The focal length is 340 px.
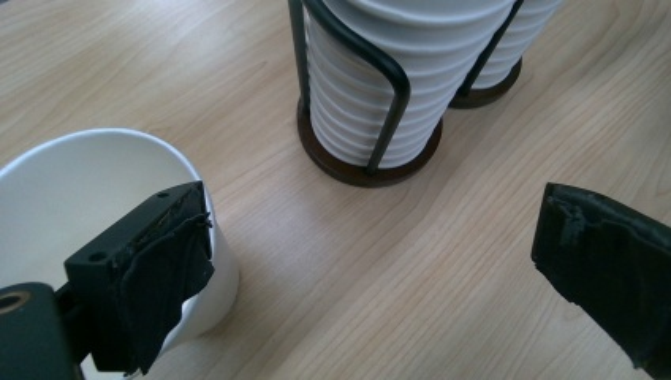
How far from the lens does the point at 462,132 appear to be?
0.265 m

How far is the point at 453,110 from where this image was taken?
0.272 metres

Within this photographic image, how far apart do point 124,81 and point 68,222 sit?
15.8cm

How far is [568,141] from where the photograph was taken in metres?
0.268

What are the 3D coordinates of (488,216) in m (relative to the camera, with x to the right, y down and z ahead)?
(0.107, 0.018, 0.241)

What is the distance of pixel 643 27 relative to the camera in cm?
31.9

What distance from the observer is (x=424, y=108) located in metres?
0.175

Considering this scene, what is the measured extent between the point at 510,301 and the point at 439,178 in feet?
0.307

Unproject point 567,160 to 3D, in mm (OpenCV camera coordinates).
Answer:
(178, -23, 262)

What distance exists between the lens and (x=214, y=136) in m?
0.251

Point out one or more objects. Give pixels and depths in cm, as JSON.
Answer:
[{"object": "single paper cup", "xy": [95, 197], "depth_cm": 15.2}]

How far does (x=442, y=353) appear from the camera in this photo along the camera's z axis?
20.7cm

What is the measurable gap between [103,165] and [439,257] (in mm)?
194

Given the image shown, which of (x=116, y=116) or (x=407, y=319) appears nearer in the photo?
(x=407, y=319)

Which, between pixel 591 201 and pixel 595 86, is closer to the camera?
pixel 591 201

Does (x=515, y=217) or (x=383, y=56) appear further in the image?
(x=515, y=217)

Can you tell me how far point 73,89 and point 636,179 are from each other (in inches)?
17.08

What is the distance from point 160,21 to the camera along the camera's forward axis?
288mm
